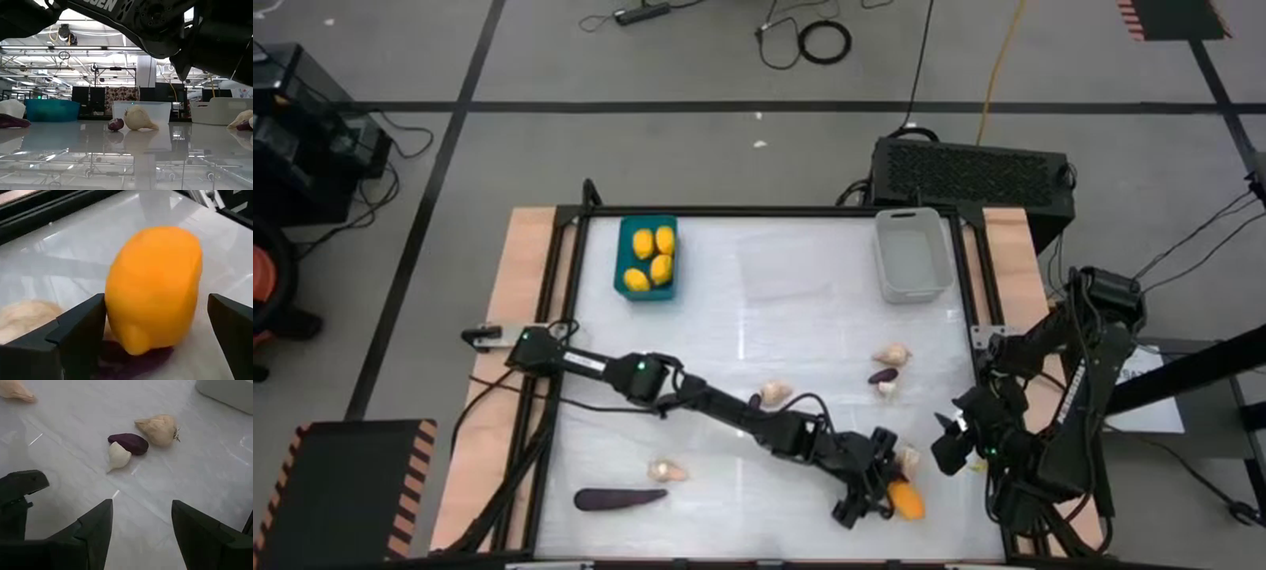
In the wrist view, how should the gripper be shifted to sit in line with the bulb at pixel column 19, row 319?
Aligning the claw with the bulb at pixel column 19, row 319 in the gripper's frame takes 2.9 inches to the left and 0.2 inches down.
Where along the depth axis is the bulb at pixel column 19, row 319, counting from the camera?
The bulb at pixel column 19, row 319 appears at a camera distance of 4.1 inches.
